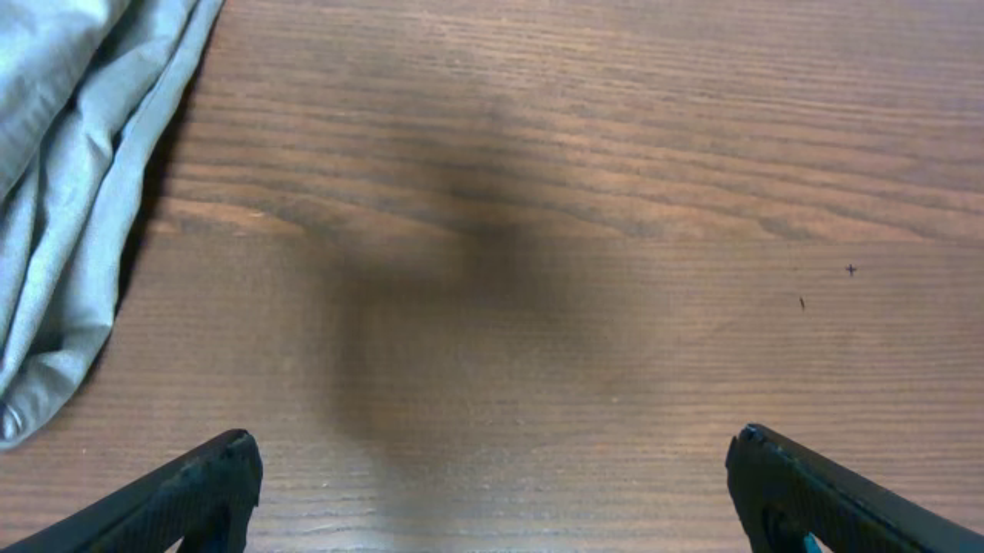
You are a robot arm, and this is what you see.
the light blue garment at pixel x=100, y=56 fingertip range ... 256 mm
